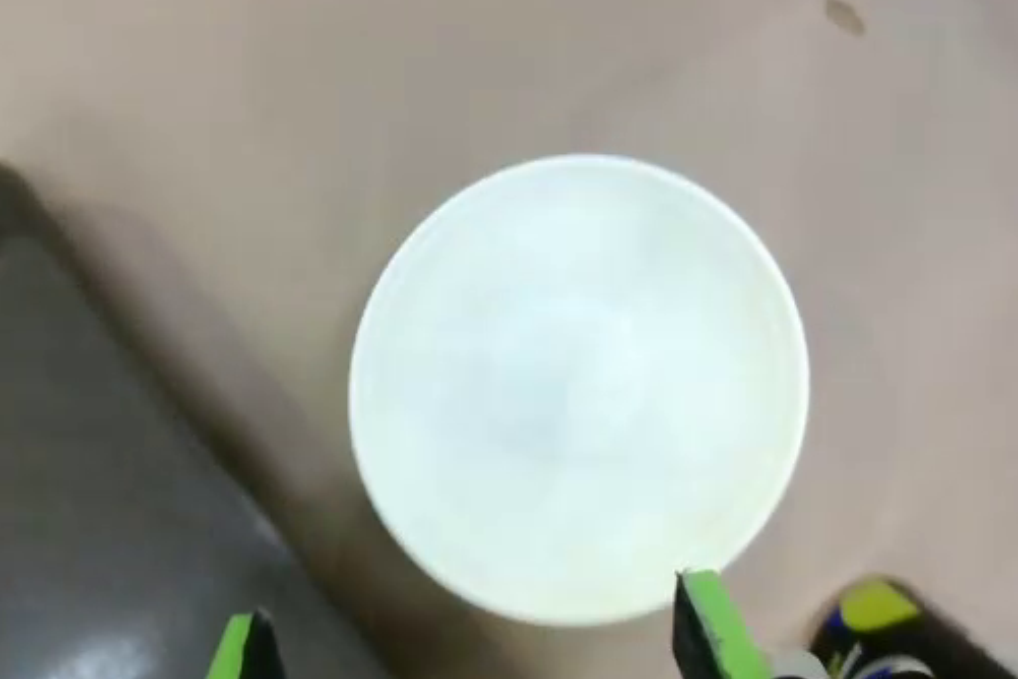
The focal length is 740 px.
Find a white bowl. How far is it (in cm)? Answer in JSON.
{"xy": [580, 362], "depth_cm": 21.1}
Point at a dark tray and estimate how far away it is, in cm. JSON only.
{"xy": [23, 551], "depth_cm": 22.8}
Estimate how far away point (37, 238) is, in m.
0.221
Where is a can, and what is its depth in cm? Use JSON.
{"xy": [880, 631], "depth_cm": 18.4}
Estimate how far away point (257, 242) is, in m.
0.220
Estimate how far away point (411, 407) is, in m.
0.178
